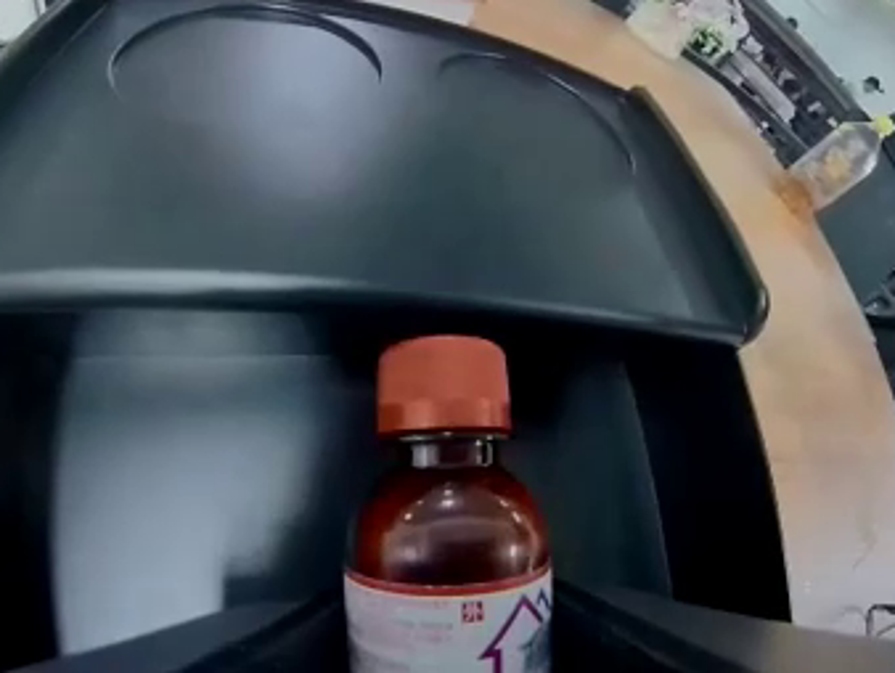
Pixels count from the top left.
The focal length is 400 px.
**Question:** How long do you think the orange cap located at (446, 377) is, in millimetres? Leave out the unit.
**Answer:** 27

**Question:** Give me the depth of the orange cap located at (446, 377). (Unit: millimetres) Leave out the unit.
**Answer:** 80

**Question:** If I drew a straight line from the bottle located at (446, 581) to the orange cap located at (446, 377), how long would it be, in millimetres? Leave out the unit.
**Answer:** 40

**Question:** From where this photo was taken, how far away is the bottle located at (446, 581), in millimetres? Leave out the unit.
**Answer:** 72

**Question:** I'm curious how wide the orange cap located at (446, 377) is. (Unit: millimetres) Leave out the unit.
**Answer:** 19

